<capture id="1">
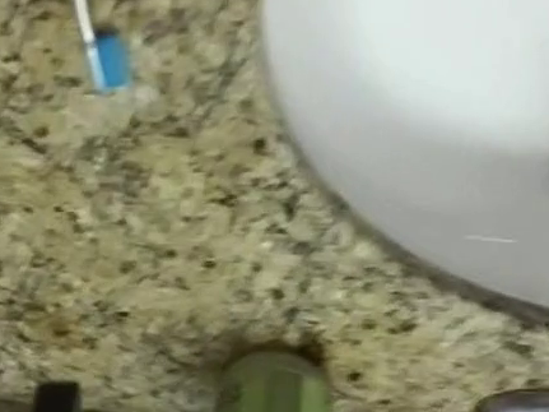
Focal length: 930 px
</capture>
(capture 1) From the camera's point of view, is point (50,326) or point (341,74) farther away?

point (50,326)

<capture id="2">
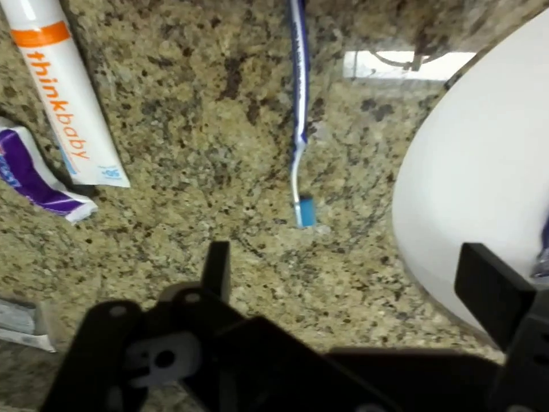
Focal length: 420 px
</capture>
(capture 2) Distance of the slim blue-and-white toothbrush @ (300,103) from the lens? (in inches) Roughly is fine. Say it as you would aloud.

eleven inches

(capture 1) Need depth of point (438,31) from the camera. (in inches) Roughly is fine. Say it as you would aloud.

seventeen inches

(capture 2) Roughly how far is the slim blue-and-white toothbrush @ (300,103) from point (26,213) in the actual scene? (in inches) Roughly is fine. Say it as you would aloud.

twelve inches

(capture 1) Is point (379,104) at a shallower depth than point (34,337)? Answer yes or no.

yes

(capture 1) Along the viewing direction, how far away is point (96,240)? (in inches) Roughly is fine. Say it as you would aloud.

nineteen inches

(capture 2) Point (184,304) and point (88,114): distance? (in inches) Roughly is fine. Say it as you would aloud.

ten inches

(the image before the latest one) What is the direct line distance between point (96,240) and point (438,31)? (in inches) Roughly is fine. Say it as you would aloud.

eight inches

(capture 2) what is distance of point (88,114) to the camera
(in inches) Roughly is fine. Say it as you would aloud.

twelve inches

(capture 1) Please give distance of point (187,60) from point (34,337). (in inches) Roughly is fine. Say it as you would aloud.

nine inches

